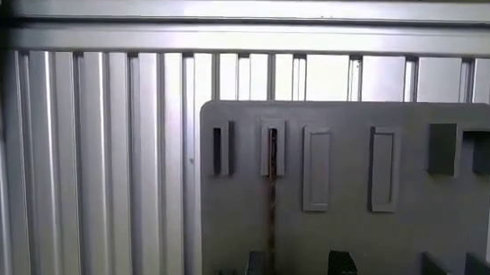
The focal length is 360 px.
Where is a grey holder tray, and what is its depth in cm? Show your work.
Position in the image: (384, 182)
Edges: (202, 226), (486, 228)
Span in pixels = √((486 − 202)² + (228 − 226)²) = 284 px
True span ≈ 20.5 cm
Distance = focal length × true span ÷ span in pixels = 360 × 20.5 ÷ 284 = 26.0 cm
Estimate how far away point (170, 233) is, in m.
0.27
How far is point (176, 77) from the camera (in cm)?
25.3
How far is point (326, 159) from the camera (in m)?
0.24
